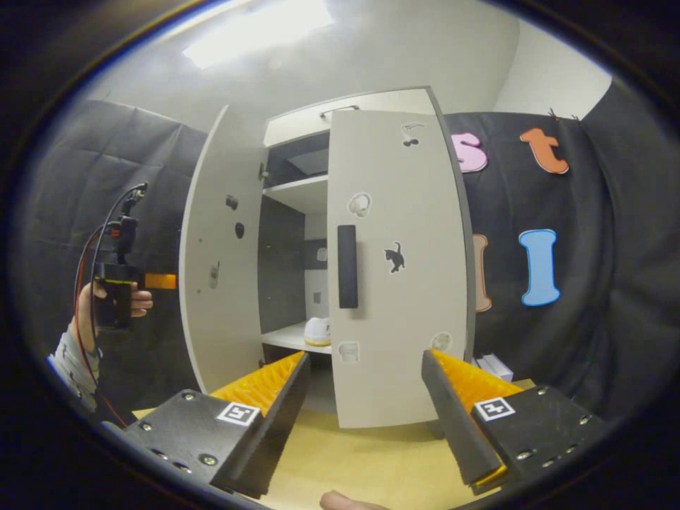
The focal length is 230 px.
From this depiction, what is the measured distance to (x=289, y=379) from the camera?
10.6 centimetres

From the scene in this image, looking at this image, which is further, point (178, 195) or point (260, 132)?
point (178, 195)

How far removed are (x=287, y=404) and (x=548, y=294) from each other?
3.076 feet

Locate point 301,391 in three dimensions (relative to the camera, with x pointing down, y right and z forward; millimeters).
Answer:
(93, -26, 113)

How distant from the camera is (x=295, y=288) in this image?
74.8 centimetres

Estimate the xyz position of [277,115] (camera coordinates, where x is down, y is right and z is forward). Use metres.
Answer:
(-0.524, -0.223, 0.600)

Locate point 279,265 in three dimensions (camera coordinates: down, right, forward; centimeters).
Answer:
(3.5, -18.5, 67.3)

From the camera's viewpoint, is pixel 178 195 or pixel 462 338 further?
pixel 178 195

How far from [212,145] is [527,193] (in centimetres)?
103.8

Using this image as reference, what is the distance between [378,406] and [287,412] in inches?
15.02

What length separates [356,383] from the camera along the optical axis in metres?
0.364

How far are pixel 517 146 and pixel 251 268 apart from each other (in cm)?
112.0

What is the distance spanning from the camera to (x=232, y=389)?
88 mm

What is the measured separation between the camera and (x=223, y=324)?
422mm

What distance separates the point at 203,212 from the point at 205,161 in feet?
0.425

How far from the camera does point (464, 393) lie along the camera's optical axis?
7.7cm

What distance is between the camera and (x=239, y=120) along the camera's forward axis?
0.465 m

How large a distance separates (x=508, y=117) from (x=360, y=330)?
3.892 ft

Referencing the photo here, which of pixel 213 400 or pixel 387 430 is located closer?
pixel 213 400

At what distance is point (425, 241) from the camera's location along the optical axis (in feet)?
1.253

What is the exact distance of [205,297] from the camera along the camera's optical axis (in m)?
0.389

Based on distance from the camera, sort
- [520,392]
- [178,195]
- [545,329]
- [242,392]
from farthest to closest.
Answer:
[178,195] > [545,329] > [242,392] > [520,392]

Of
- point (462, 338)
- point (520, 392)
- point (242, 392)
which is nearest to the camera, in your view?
point (520, 392)
